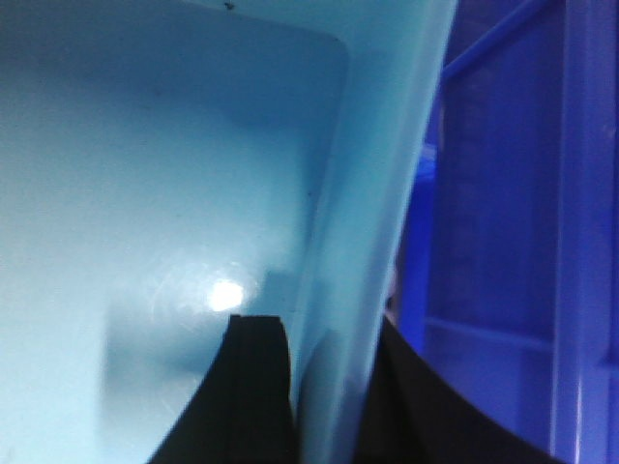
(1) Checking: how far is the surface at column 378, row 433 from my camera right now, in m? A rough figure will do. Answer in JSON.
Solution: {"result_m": 0.07}
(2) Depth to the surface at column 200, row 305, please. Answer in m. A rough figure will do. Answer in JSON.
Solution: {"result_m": 0.17}
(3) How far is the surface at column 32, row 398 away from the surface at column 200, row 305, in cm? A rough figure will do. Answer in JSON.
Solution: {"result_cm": 6}
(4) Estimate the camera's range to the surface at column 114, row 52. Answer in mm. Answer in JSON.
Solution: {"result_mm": 165}
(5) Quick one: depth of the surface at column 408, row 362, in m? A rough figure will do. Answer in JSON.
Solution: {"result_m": 0.09}
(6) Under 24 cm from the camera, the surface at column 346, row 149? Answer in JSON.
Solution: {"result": true}
